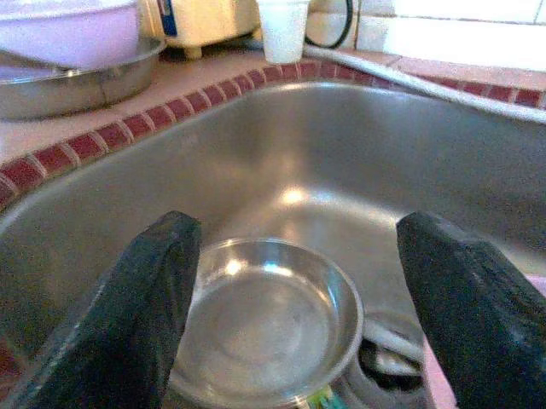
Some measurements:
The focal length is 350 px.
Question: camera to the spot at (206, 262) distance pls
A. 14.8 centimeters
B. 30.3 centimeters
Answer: B.

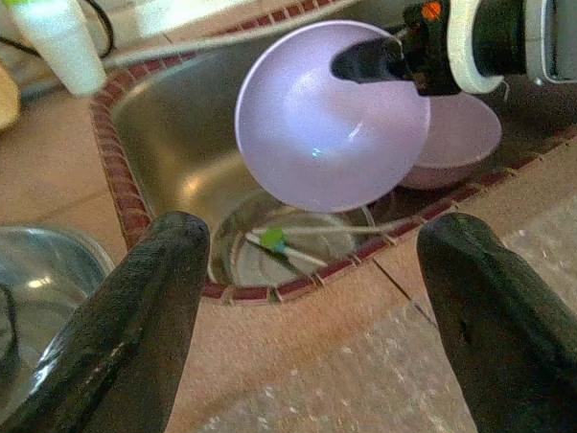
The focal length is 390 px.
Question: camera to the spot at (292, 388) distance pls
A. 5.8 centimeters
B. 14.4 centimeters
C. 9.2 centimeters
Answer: B.

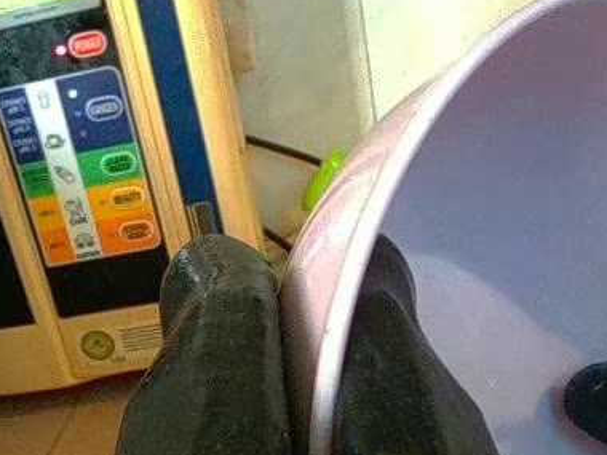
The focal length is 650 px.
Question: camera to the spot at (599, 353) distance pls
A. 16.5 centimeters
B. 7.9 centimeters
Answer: A.

